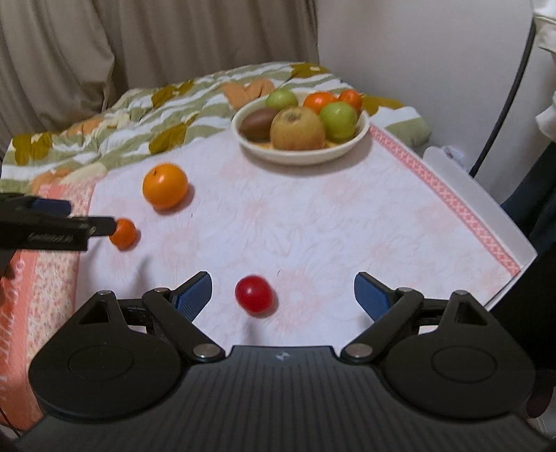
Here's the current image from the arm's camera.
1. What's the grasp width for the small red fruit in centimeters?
2.9 centimetres
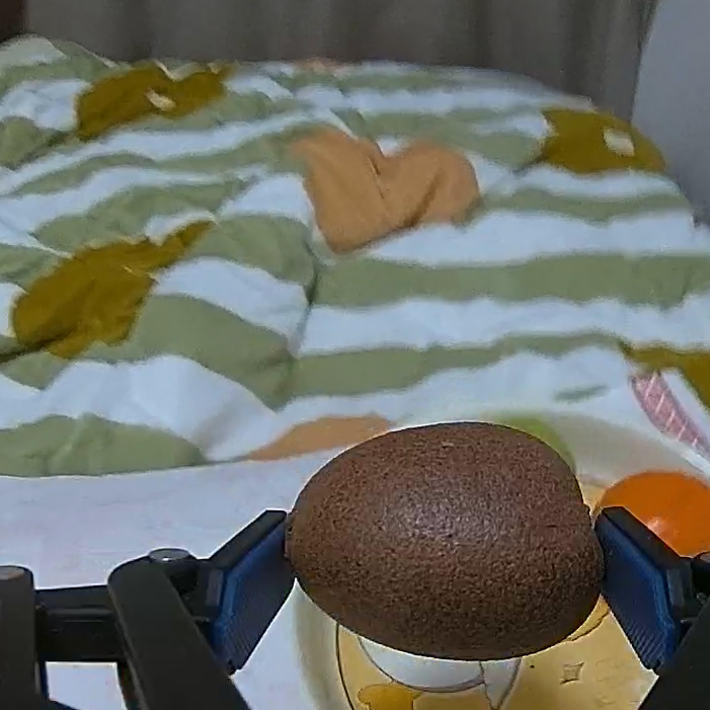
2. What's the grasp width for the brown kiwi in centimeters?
5.7 centimetres
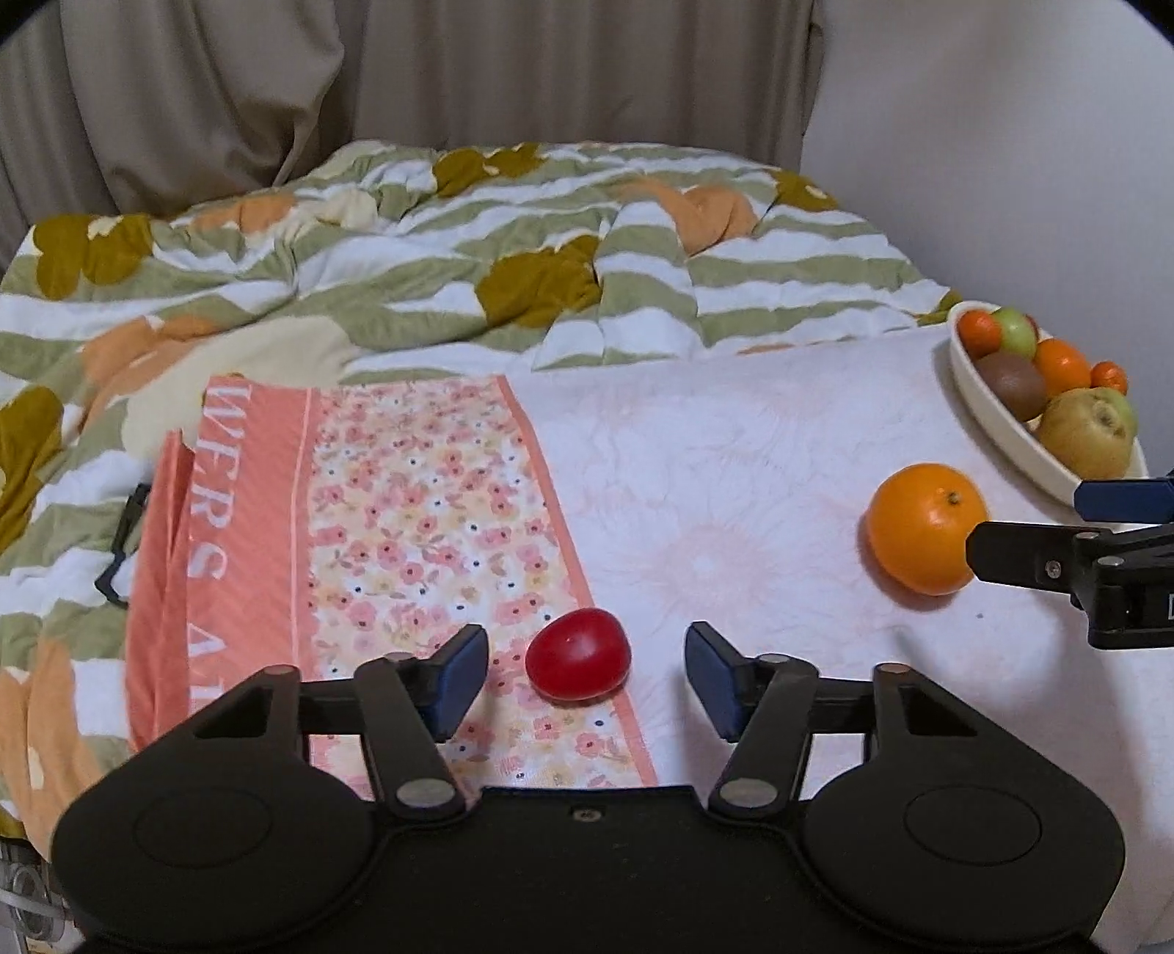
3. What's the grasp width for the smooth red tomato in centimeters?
3.5 centimetres
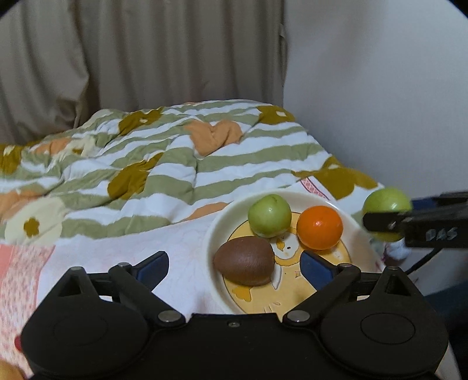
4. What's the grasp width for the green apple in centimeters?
5.3 centimetres
